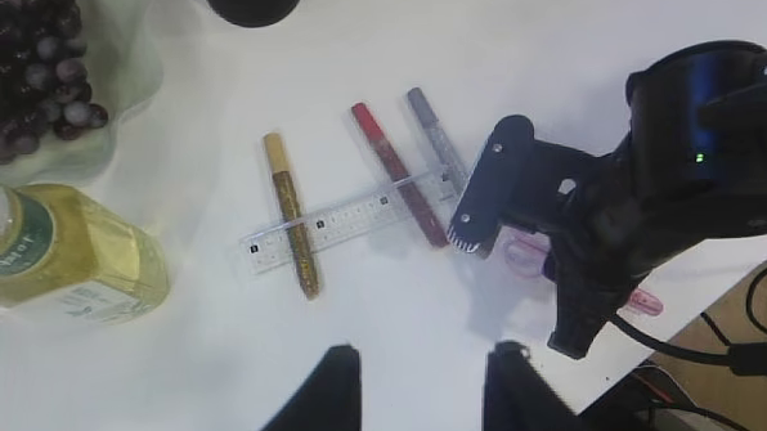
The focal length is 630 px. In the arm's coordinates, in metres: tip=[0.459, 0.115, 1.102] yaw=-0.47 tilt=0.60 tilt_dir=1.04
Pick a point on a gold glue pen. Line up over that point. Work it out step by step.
Gold glue pen: pixel (292, 214)
Spot straight below the gripper: (395, 373)
Offset right in the picture ≈ -0.078 m
Offset up in the picture ≈ 0.113 m
Picture right, in the arm's axes = (cos(yaw), sin(yaw)) = (cos(-0.47), sin(-0.47)) = (0.892, -0.453)
Picture up, in the arm's axes = (-sin(yaw), cos(yaw)) = (0.453, 0.892)
Move = offset right × picture right + offset up × picture up = -0.078 × (0.892, -0.453) + 0.113 × (0.453, 0.892) = (-0.018, 0.136) m
New position = tip + move = (0.459, 0.115) + (-0.018, 0.136) = (0.441, 0.251) m
Distance to move = √((-0.018)² + 0.136²) = 0.137 m
Lined up before the move (within 0.02 m)? 0.137 ≥ 0.02, so no
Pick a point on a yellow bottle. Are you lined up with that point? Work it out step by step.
Yellow bottle: pixel (79, 269)
Spot straight below the gripper: (395, 373)
Offset right in the picture ≈ -0.167 m
Offset up in the picture ≈ 0.052 m
Picture right, in the arm's axes = (cos(yaw), sin(yaw)) = (cos(-0.47), sin(-0.47)) = (0.892, -0.453)
Picture up, in the arm's axes = (-sin(yaw), cos(yaw)) = (0.453, 0.892)
Move = offset right × picture right + offset up × picture up = -0.167 × (0.892, -0.453) + 0.052 × (0.453, 0.892) = (-0.125, 0.122) m
New position = tip + move = (0.459, 0.115) + (-0.125, 0.122) = (0.334, 0.237) m
Distance to move = √((-0.125)² + 0.122²) = 0.175 m
Lined up (within 0.02 m)? 0.175 ≥ 0.02, so no
